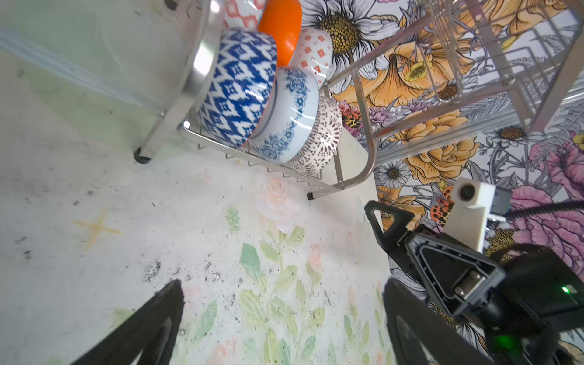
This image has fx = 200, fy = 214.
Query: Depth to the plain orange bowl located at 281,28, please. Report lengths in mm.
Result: Looks like 259 millimeters.
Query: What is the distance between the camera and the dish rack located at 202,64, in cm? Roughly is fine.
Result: Close to 14 centimeters.
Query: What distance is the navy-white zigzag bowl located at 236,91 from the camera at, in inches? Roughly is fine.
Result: 7 inches, roughly.
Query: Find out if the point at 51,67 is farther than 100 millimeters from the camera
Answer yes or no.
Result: Yes
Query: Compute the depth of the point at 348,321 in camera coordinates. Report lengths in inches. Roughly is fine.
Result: The point at 348,321 sits about 17 inches away.
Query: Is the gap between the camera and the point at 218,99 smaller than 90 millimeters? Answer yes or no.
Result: No
